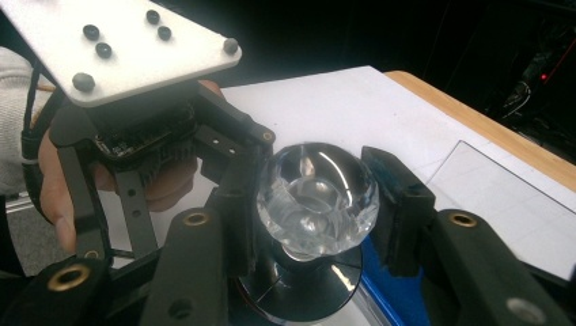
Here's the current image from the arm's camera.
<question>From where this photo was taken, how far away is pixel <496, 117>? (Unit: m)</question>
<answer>1.64</answer>
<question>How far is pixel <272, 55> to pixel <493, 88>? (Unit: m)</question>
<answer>1.02</answer>
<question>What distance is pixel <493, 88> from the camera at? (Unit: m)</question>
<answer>1.33</answer>
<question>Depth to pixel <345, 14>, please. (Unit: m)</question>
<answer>1.21</answer>
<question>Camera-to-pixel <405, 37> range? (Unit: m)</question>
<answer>1.34</answer>
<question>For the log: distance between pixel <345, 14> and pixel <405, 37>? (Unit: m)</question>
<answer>0.33</answer>
